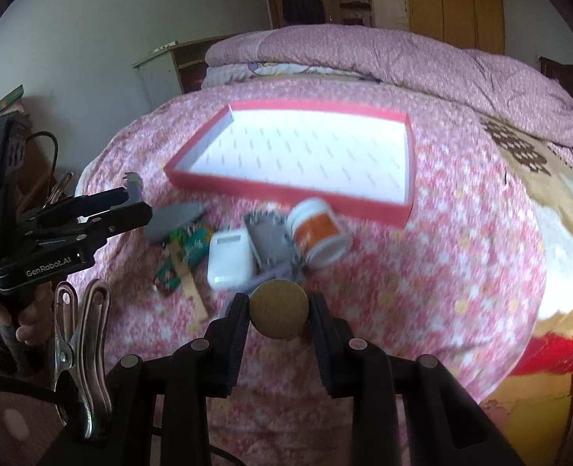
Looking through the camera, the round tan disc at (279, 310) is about eleven centimetres away.
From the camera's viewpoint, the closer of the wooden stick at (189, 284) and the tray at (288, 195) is the wooden stick.
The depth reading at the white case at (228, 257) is nineteen centimetres.
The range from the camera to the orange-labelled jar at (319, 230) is seventeen centimetres.
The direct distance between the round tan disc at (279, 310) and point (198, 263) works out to thirteen centimetres.
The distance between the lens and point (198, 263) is twenty-two centimetres.
